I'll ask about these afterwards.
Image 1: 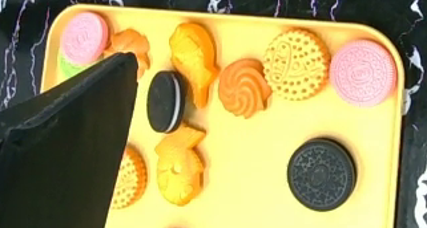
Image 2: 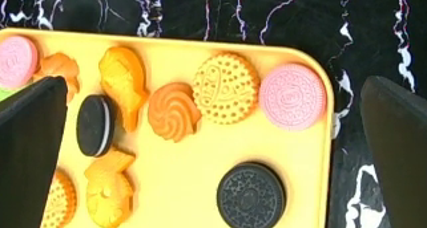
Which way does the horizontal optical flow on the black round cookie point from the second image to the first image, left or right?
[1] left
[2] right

[2] right

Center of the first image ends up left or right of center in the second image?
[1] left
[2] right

[1] left

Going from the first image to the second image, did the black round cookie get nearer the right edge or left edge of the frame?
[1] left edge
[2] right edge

[1] left edge

